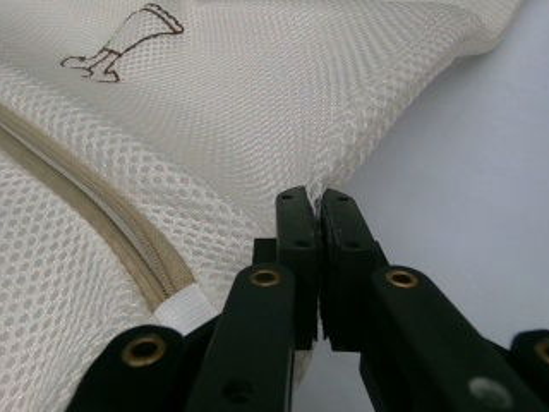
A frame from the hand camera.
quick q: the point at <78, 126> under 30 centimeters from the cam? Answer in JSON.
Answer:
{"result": true}
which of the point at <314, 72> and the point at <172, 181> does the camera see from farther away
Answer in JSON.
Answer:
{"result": "point at <314, 72>"}
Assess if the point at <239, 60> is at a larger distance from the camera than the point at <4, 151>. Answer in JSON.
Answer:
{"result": true}
